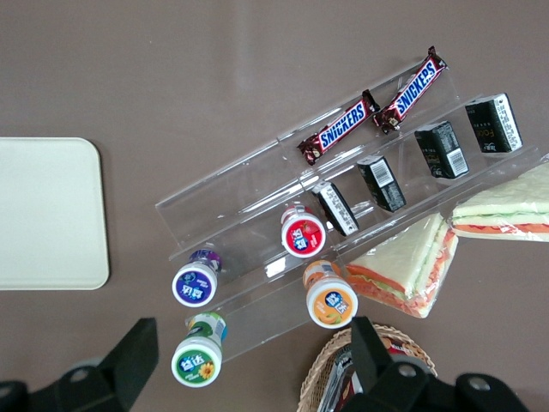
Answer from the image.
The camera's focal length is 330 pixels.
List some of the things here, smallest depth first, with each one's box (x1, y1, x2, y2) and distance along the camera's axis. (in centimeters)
wrapped sandwich: [347, 213, 458, 318], 34.8 cm
wrapped sandwich: [451, 163, 549, 241], 36.2 cm
black box: [357, 156, 406, 212], 42.4 cm
black box: [414, 121, 469, 179], 42.6 cm
black box: [466, 94, 522, 153], 42.7 cm
chocolate bar: [311, 181, 359, 236], 43.0 cm
chocolate bar: [373, 46, 448, 135], 50.8 cm
chocolate bar: [298, 90, 379, 166], 51.4 cm
white board: [0, 137, 109, 290], 57.1 cm
clear plastic tray: [157, 70, 540, 360], 57.2 cm
wicker basket: [298, 324, 437, 412], 57.7 cm

